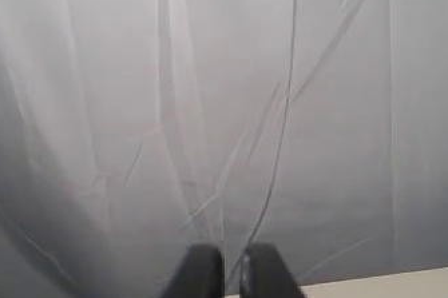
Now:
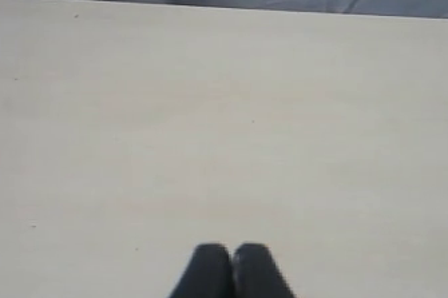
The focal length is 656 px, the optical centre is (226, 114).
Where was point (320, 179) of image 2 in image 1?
out of view
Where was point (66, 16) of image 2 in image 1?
out of view
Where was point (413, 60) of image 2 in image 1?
out of view
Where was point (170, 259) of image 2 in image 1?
out of view
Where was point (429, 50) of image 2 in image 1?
out of view
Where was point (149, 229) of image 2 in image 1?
out of view
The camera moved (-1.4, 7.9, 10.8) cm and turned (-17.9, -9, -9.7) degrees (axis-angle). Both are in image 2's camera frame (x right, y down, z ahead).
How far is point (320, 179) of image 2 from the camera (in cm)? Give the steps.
In image 1: out of view, so can't triangulate
Estimated depth ~ 43.6 cm
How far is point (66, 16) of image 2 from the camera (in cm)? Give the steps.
In image 1: out of view, so can't triangulate
Estimated depth ~ 65.3 cm
